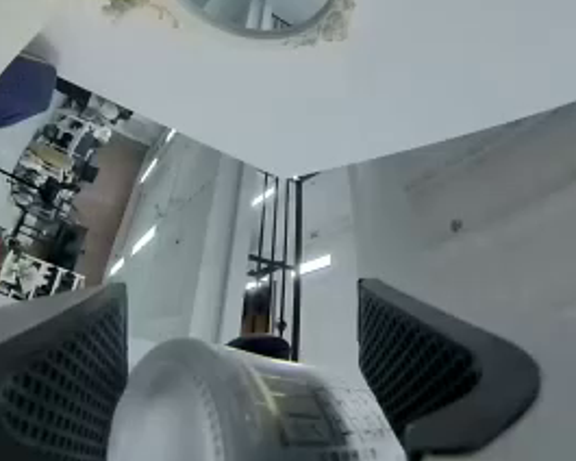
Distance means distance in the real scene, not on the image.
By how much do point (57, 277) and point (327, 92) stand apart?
5476 mm

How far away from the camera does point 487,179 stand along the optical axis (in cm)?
466.3

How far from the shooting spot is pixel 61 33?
33.86 inches

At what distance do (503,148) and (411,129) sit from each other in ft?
13.951

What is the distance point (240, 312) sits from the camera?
3243 millimetres

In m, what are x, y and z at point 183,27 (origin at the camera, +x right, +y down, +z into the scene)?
(-0.321, -0.624, 0.850)

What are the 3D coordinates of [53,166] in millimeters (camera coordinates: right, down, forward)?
(-4227, -942, 4990)

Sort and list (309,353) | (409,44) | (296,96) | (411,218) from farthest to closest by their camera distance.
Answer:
(411,218), (309,353), (296,96), (409,44)

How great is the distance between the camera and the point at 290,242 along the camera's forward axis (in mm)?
4583

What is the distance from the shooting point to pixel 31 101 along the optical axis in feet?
3.291

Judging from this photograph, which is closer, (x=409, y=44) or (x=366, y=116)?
(x=409, y=44)

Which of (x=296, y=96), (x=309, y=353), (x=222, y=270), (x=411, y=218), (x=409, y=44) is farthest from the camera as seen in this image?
(x=411, y=218)

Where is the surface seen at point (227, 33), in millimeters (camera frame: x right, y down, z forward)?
(-180, -600, 871)

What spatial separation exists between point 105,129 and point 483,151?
689.8 centimetres

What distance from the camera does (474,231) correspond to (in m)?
4.719

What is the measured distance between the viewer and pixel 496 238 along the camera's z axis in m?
4.504

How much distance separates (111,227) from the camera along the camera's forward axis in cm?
620.2

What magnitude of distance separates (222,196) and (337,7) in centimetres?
303.0

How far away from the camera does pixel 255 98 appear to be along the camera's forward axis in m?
1.186

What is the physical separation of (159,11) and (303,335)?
182.48 inches

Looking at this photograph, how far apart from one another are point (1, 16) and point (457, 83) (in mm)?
1448

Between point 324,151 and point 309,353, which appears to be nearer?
point 324,151

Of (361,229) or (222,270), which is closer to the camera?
(222,270)
